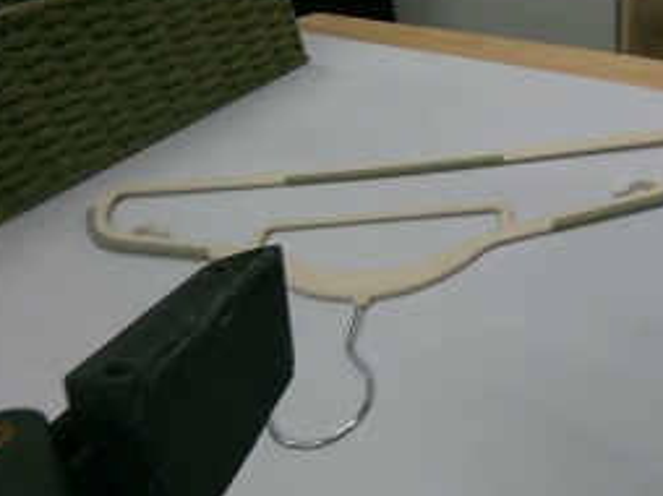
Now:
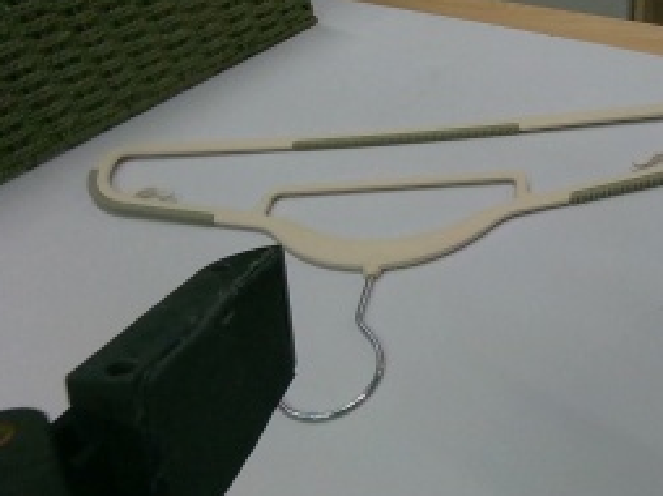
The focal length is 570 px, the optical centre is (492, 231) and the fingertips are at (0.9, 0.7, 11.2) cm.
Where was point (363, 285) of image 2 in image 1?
[353, 315]
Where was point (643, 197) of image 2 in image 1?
[623, 223]
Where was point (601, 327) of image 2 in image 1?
[586, 349]
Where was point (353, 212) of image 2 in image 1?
[344, 244]
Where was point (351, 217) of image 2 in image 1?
[341, 249]
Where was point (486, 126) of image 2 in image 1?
[471, 158]
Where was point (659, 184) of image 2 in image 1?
[638, 210]
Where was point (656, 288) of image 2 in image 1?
[637, 310]
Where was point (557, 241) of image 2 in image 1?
[540, 268]
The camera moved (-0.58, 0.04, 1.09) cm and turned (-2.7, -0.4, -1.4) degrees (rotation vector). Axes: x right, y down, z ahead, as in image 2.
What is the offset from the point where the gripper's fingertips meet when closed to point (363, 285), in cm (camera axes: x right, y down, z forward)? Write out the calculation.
In image 1: (353, 315)
Lens distortion: small
Corrected for the turn = (353, 315) rotated by (2.7, 0.4, 1.4) degrees = (356, 284)
Shift in x = 356 - 363 = -7 px, too small to triangulate
Depth by eye ≈ 27.4 cm
Right of the camera = (x - centre x) × depth / focal length = (363 - 492) × 27.4 / 570 = -6.2 cm
Down from the camera = (y - centre y) × depth / focal length = (285 - 231) × 27.4 / 570 = 2.6 cm
From the fingertips = (right, down, depth) - fingertips = (-6.2, 2.6, 27.4) - (0.9, 0.7, 11.2) = (-7.1, 1.9, 16.2) cm
Would closing now pinch that exact spot? no
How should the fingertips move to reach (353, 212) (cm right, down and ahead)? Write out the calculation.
In image 1: (344, 244)
Lens distortion: small
Corrected for the turn = (344, 244) rotated by (2.7, 0.4, 1.4) degrees = (348, 214)
Shift in x = 348 - 353 = -5 px, too small to triangulate
Depth by eye ≈ 31.7 cm
Right of the camera = (x - centre x) × depth / focal length = (353 - 492) × 31.7 / 570 = -7.7 cm
Down from the camera = (y - centre y) × depth / focal length = (212 - 231) × 31.7 / 570 = -1.1 cm
From the fingertips = (right, down, depth) - fingertips = (-7.7, -1.1, 31.7) - (0.9, 0.7, 11.2) = (-8.6, -1.8, 20.5) cm
Would closing now pinch that exact spot? no
